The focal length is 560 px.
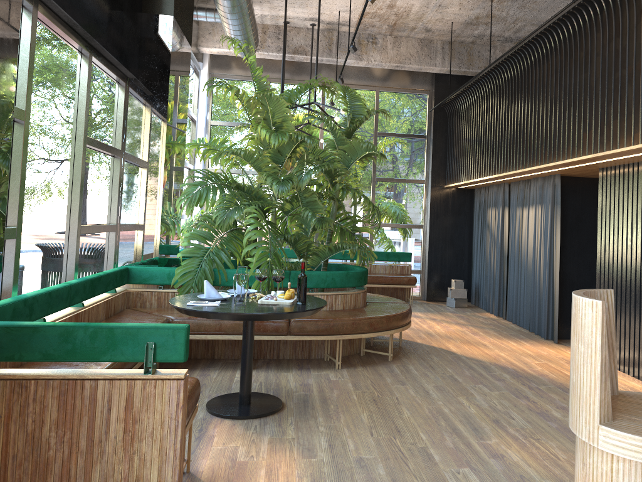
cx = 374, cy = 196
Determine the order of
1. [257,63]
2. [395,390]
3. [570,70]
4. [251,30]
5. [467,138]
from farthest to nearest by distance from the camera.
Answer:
1. [257,63]
2. [467,138]
3. [251,30]
4. [570,70]
5. [395,390]

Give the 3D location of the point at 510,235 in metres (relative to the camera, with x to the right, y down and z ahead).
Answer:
(2.00, 0.56, 8.15)

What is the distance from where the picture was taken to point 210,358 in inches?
207

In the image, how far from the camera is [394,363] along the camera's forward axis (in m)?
5.38

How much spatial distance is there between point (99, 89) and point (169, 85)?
767 mm

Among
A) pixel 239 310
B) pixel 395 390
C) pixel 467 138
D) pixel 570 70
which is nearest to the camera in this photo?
pixel 239 310

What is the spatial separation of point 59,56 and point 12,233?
1.36 meters

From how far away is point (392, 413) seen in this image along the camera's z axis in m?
3.94

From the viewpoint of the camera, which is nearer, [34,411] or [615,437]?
[615,437]

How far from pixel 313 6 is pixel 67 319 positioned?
5.75 meters

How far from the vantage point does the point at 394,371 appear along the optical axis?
506 cm

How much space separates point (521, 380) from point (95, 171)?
4.13 meters

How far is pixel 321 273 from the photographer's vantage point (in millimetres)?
5459

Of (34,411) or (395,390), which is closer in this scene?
(34,411)

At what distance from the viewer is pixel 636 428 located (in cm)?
180

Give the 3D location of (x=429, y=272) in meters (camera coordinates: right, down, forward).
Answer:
(0.99, 1.35, 9.83)

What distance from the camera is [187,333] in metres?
2.51

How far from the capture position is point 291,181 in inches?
229

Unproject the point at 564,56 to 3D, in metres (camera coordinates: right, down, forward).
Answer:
(1.98, -1.46, 5.79)

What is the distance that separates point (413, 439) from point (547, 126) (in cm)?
391

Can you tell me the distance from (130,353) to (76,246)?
2172mm

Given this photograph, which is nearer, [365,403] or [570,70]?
[365,403]

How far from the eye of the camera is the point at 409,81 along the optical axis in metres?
10.0
